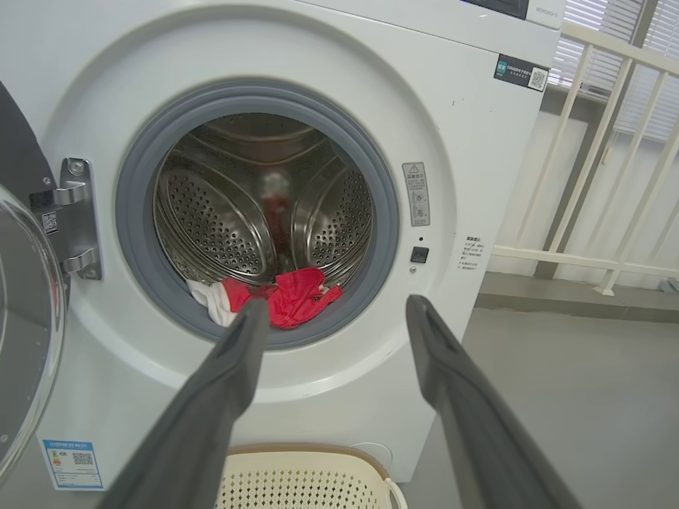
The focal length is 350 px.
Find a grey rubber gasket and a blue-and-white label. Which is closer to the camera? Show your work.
Grey rubber gasket: at (230, 97), depth ≈ 35.5 cm
Blue-and-white label: at (69, 454), depth ≈ 48.5 cm
Compare the depths: 35.5 < 48.5
Answer: grey rubber gasket
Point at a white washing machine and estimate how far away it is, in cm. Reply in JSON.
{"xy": [346, 107], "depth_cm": 37.6}
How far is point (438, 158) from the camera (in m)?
0.409
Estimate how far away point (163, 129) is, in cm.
35.6
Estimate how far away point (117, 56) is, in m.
0.319
